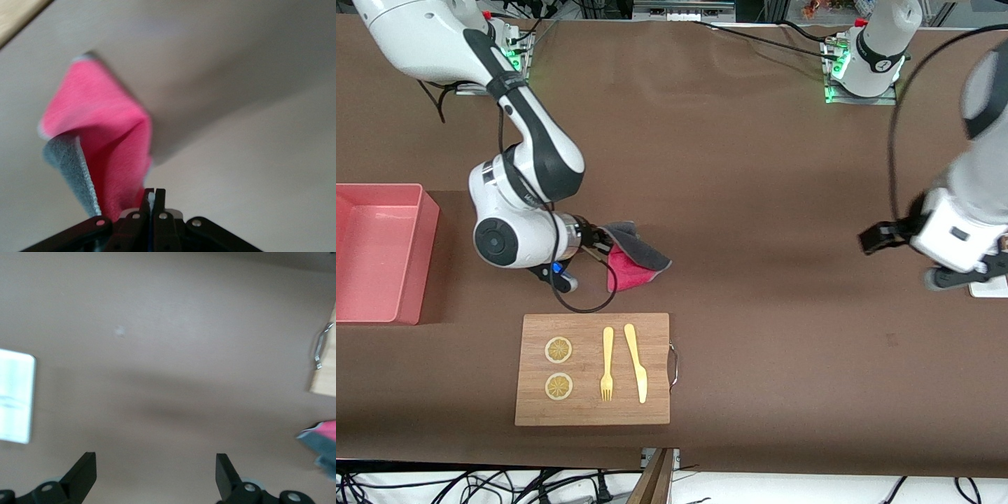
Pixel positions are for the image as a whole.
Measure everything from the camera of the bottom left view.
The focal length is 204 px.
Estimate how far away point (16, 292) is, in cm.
48.8
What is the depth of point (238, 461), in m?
0.559
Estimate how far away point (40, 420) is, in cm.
54.2
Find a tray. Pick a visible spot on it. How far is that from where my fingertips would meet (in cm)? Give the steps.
Where the fingertips would meet: at (156, 456), depth ≈ 16.4 cm
Tray: at (15, 396), depth ≈ 52.6 cm
Ahead = object depth - fingertip depth = 52.6 - 16.4 = 36.2 cm
Right of the fingertips ≈ -39.1 cm
Down from the fingertips ≈ -1.9 cm
Distance = √(ahead² + right² + down²) = √(36.2² + (-39.1)² + (-1.9)²) = 53.3 cm
